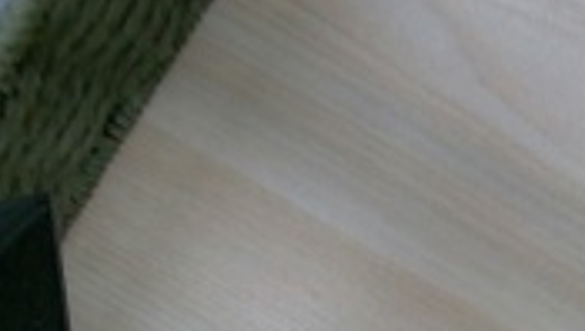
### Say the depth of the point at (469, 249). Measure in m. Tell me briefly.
About 0.188m from the camera.

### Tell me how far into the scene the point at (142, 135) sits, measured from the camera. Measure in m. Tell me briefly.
About 0.209m.

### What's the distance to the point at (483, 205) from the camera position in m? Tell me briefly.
It's about 0.188m away.

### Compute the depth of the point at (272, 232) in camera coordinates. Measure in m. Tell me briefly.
The point at (272, 232) sits about 0.199m away.

